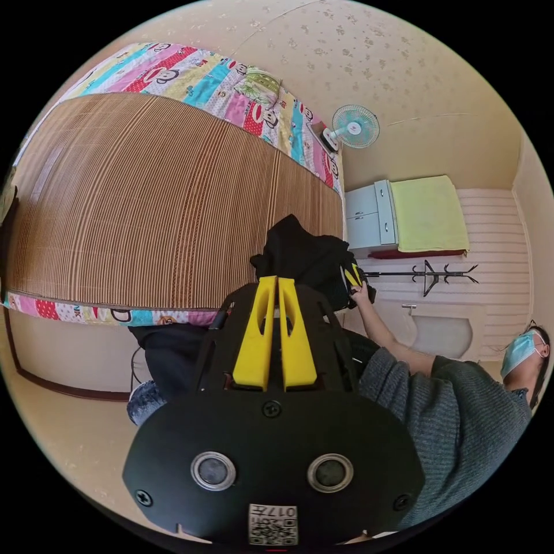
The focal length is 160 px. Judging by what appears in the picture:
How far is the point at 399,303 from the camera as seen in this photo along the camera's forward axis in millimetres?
1890

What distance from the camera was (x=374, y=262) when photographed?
2.068 metres

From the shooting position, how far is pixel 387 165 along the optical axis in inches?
55.32

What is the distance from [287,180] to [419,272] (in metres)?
1.955

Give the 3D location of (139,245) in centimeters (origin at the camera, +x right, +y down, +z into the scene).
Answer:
(-41.4, -10.7, 35.6)

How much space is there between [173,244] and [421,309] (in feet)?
8.270

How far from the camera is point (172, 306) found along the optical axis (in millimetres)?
426

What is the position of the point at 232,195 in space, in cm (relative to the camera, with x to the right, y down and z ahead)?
(-18.0, -32.2, 53.6)

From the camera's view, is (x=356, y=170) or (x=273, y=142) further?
(x=356, y=170)

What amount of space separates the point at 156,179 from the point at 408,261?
98.06 inches

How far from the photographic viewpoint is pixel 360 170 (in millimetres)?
1626

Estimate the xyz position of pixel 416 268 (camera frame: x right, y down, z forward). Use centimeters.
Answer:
(174.8, -18.2, 164.5)

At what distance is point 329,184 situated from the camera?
3.216 feet

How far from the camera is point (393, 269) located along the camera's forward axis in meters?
1.886

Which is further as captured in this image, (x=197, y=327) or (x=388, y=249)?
(x=388, y=249)

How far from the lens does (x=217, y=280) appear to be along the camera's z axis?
1.701 feet

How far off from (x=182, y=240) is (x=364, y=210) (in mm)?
2134

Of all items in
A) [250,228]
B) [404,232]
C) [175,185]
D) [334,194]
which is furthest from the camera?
[404,232]

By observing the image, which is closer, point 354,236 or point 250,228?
point 250,228

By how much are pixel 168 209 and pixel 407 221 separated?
224.9cm

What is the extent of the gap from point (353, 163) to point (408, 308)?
2.008 metres

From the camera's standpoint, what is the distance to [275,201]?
66.7 centimetres

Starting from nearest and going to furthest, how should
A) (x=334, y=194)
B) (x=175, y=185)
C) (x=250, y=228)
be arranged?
(x=175, y=185) < (x=250, y=228) < (x=334, y=194)
